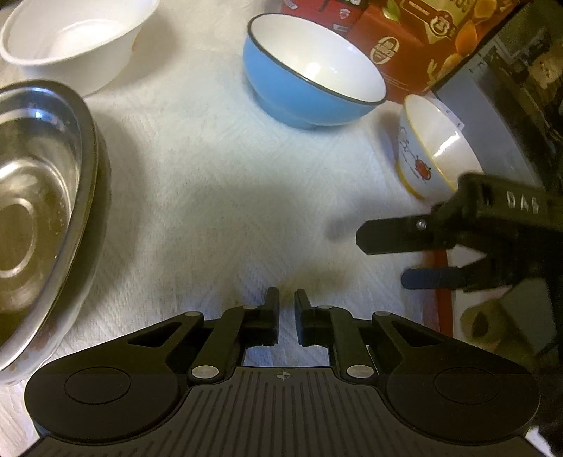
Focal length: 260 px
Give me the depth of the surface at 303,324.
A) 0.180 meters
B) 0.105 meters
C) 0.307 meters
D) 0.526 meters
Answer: B) 0.105 meters
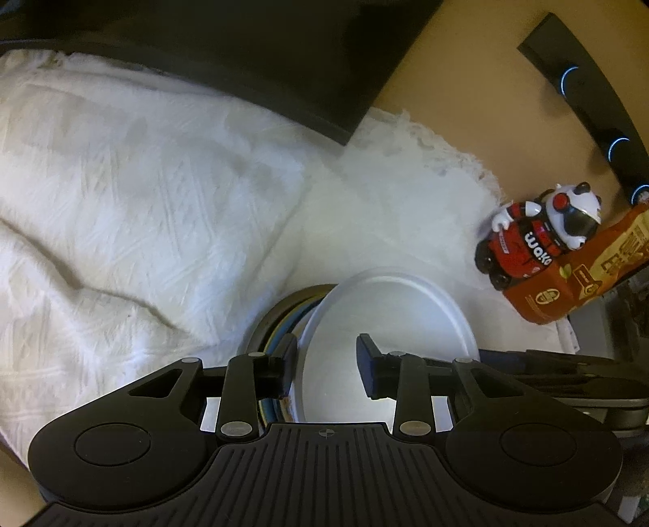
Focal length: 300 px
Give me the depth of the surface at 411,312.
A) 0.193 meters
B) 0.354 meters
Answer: A) 0.193 meters
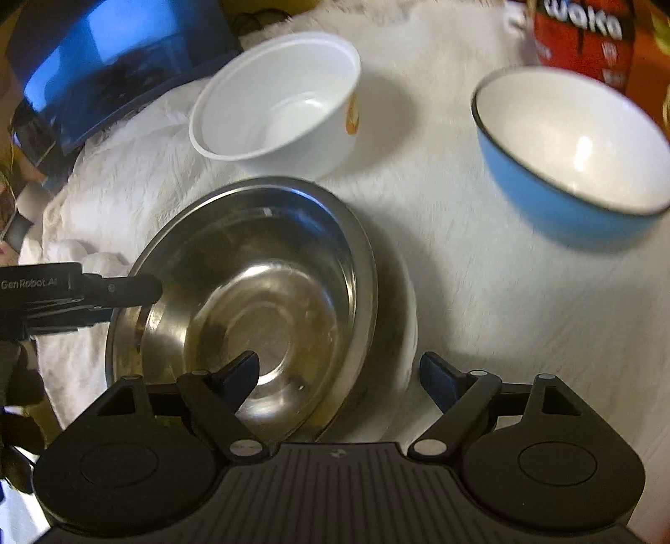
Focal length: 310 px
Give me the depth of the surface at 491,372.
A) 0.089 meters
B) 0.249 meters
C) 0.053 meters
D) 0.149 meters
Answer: D) 0.149 meters
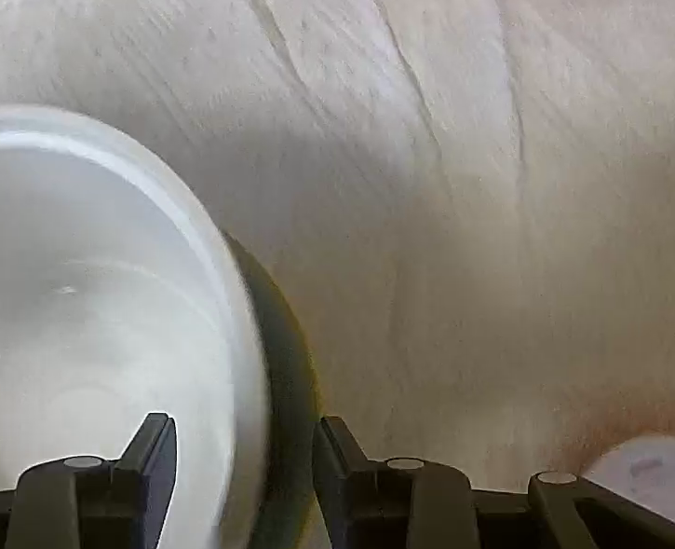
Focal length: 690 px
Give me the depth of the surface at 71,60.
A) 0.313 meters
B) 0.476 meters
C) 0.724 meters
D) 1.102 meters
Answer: A) 0.313 meters
